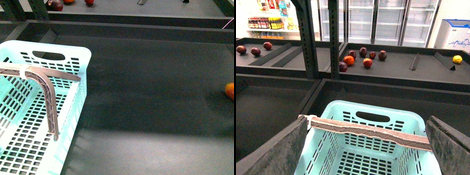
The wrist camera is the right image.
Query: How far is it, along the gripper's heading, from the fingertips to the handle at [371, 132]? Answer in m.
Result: Around 0.109 metres to go.
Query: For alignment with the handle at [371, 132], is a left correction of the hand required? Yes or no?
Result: No.
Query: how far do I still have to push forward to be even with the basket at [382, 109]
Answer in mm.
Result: Looks like 268 millimetres.
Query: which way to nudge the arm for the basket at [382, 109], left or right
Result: Looks like right.
